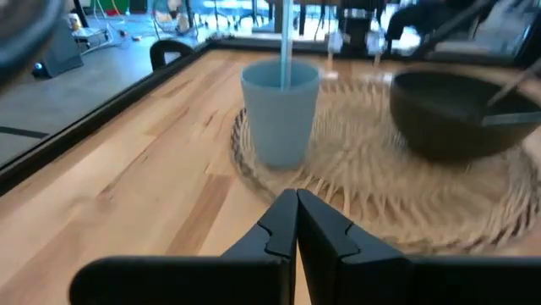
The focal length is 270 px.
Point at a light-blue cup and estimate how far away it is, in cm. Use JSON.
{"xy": [281, 109], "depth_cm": 25.3}
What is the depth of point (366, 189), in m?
0.29
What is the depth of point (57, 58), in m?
2.88
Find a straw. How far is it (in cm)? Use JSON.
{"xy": [284, 53], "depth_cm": 29.1}
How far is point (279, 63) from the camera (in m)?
0.30
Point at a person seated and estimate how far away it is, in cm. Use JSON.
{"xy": [425, 15], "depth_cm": 214.3}
